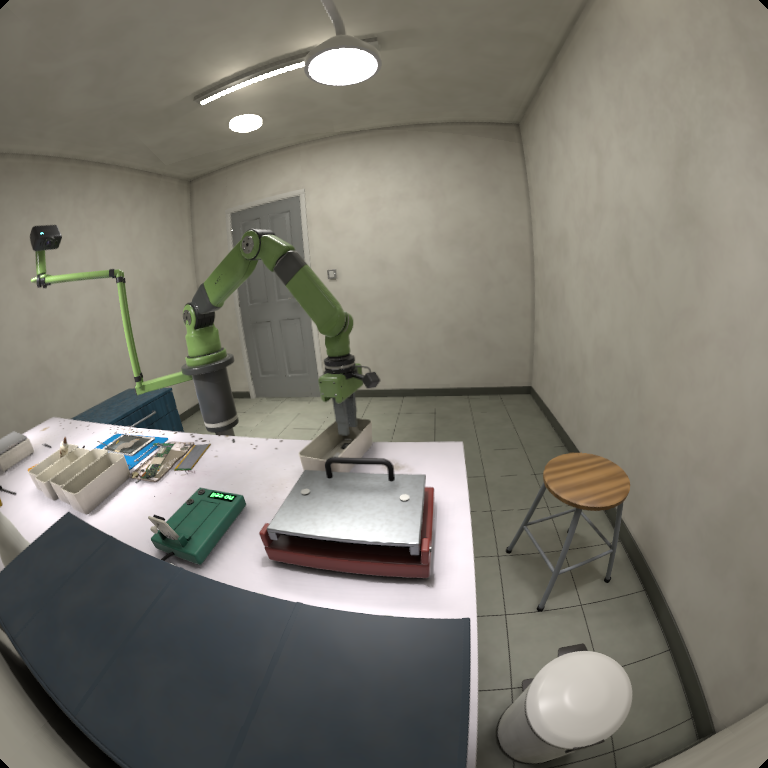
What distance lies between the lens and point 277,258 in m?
0.609

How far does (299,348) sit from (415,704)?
314.0 cm

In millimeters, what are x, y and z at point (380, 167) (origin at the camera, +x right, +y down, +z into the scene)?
(-31, -1895, 2393)

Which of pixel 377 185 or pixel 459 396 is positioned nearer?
pixel 377 185

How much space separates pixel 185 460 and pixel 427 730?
788mm

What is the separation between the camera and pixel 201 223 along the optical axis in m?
2.779

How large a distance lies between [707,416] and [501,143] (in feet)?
8.736

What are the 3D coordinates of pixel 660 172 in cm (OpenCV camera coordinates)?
(99.6, -76.2, 67.5)

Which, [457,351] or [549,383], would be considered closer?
[549,383]

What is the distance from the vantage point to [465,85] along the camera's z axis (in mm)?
1524

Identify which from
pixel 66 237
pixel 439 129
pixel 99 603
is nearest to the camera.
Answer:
pixel 99 603

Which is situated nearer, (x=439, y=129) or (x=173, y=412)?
(x=173, y=412)

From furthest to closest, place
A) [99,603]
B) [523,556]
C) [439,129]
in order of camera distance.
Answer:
[439,129] > [523,556] > [99,603]

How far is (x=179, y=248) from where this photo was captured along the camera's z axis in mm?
2681

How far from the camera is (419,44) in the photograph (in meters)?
1.085

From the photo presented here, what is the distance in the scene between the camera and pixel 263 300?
9.774 feet

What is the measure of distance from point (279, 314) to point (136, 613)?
310.1 centimetres

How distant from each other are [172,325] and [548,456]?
11.237 feet

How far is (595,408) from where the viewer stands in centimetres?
151.2

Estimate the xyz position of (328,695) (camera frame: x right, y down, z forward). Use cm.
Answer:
(-2.7, 14.9, 10.2)

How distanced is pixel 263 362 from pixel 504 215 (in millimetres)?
2714

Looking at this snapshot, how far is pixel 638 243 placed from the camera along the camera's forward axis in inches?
37.47

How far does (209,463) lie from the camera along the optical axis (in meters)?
0.675
